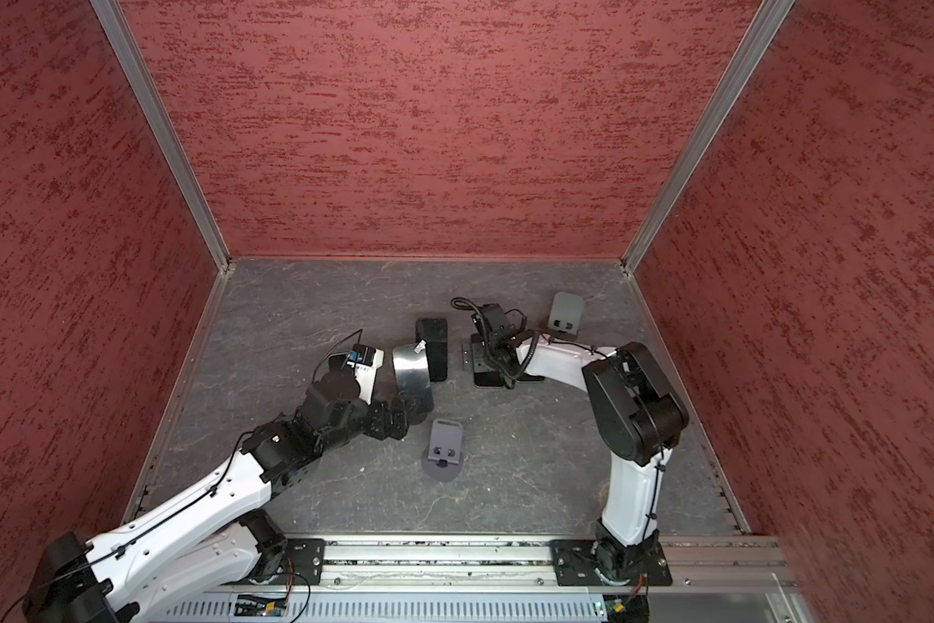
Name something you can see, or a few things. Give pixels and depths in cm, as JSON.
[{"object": "white slotted cable duct", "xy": [210, 610], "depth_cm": 71.6}, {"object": "black phone on rear stand", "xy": [435, 332], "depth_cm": 94.0}]
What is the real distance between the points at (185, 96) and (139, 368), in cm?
58.2
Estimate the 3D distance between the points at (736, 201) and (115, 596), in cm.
117.0
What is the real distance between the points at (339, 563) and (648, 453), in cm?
56.1
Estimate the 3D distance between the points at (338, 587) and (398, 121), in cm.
91.4
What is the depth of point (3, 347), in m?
0.589
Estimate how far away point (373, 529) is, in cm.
79.6
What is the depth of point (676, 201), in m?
1.072
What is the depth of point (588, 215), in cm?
114.3
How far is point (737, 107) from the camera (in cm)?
87.8
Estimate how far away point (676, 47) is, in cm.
82.7
